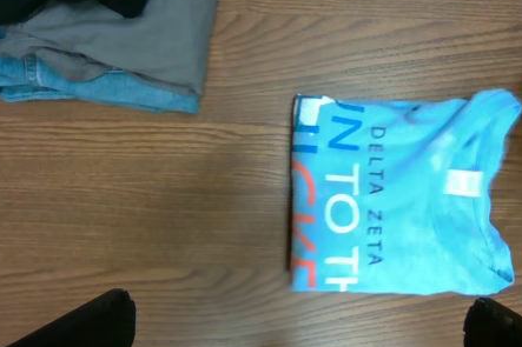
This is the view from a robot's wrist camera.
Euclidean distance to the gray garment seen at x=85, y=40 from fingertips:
13.8 inches.
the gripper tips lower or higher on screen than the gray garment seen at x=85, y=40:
Lower.
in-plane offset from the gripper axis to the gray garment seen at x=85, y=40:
Left: 7.7 inches, then up: 1.2 inches.
